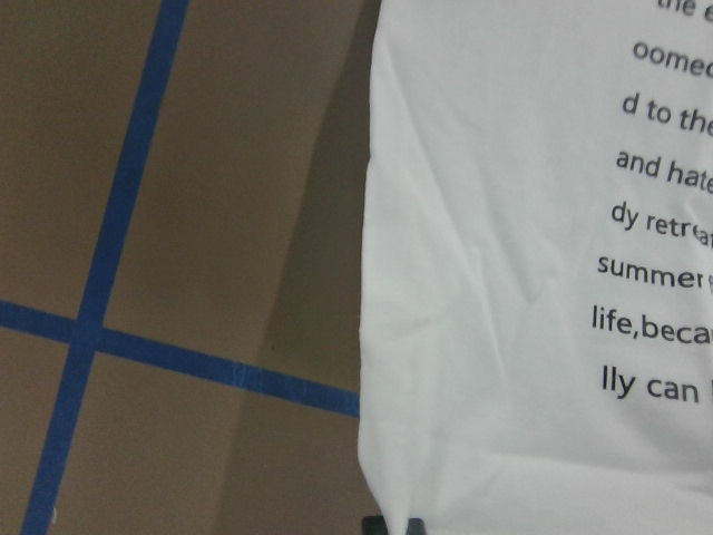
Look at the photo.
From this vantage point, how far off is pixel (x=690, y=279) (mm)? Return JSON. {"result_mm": 207}
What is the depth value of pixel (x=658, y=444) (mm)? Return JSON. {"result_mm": 195}
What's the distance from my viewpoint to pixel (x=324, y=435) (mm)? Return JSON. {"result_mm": 208}
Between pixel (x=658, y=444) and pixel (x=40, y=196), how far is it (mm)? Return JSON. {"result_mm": 252}
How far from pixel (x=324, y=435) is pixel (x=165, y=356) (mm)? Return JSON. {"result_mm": 70}
